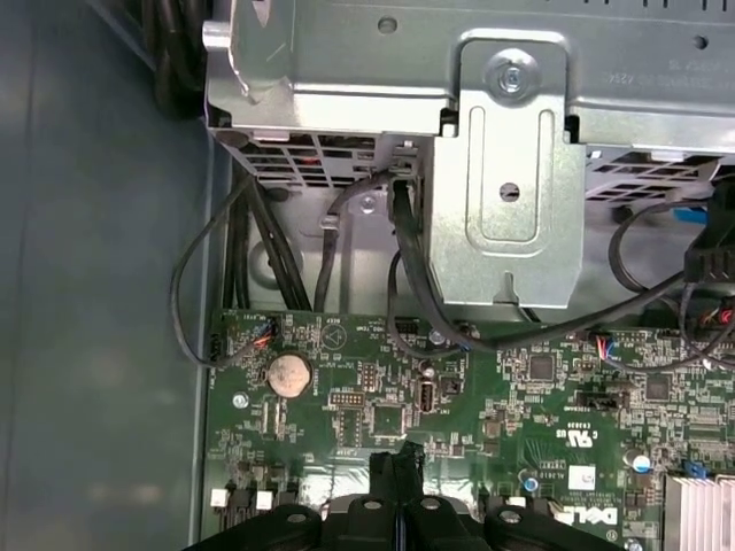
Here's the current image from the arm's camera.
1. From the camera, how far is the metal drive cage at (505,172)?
The camera is 0.142 metres from the metal drive cage at (505,172).
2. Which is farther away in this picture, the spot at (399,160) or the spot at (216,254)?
The spot at (216,254).
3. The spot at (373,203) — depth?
About 0.236 metres.
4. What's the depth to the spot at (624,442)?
0.223 metres from the camera.
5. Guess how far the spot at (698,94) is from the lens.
0.144 metres or so.
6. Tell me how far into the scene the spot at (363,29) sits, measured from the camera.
Depth: 0.143 metres.
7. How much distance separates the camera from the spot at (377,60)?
The spot at (377,60) sits about 0.143 metres away.
